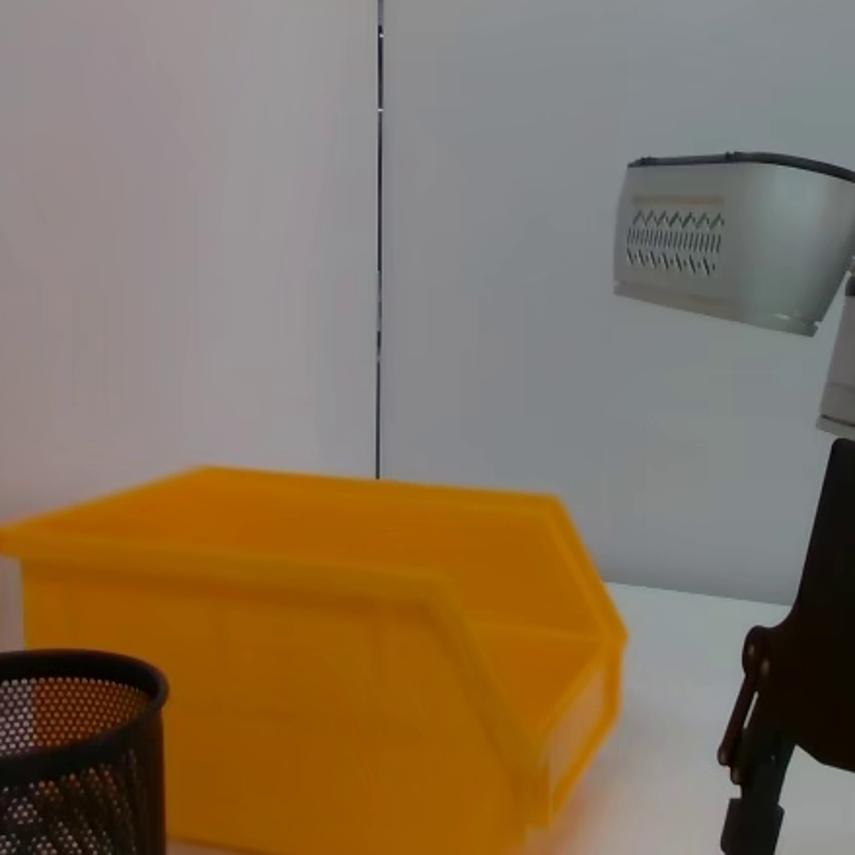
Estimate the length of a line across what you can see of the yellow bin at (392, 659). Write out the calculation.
Physical span ≈ 23.7 cm
Edge pixels: (27, 645), (619, 690)
Span in the image = √((619 - 27)² + (690 - 645)²) = 594 px
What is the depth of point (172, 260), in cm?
66.3
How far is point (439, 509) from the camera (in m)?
0.541
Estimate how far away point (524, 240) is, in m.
0.850
